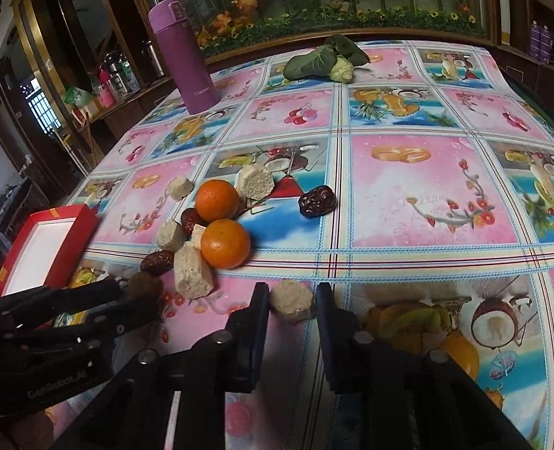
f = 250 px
<question>Give the depth of point (381,185) relative to the camera. Give it in cm. Digits only.</question>
<answer>17.2</answer>
<question>Give the depth of point (403,167) relative to the camera. Give it in cm. Digits only.</question>
<answer>17.8</answer>
<question>Give the depth of point (457,316) relative to the camera. Give it in cm. Digits only.</question>
<answer>9.9</answer>
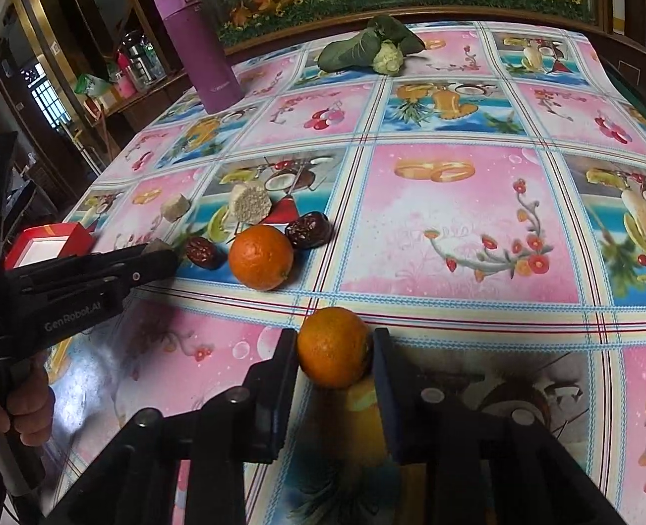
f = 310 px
<question>Give the depth of point (275,337) relative to the camera. Give it in cm. Digits only.</question>
<answer>14.3</answer>
<question>Give the depth of point (167,55) relative to the camera. Give it in cm. Digits only.</question>
<answer>115.7</answer>
<question>Give the depth of point (484,109) relative to the camera. Give it in cm. Digits only.</question>
<answer>21.8</answer>
